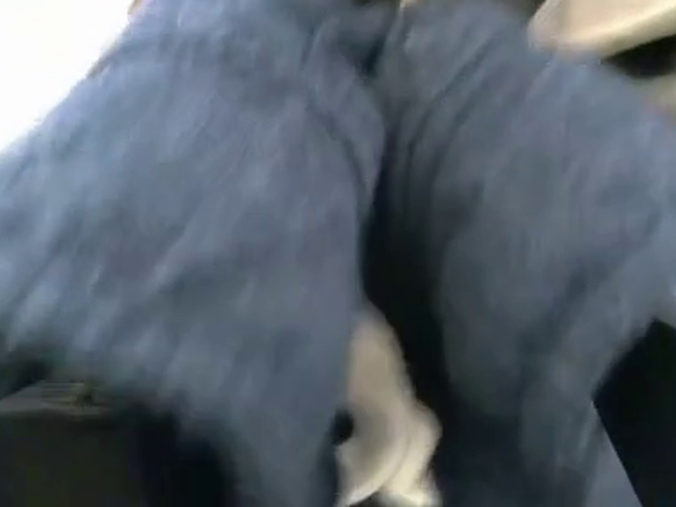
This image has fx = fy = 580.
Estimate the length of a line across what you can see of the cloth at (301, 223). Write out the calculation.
Actual span ≈ 6.1 cm
Endpoints: (220, 461), (374, 10)
Span in the image = √((374 − 220)² + (461 − 10)²) = 477 px
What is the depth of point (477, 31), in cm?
7.8
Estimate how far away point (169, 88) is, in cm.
7.0
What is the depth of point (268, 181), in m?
0.07
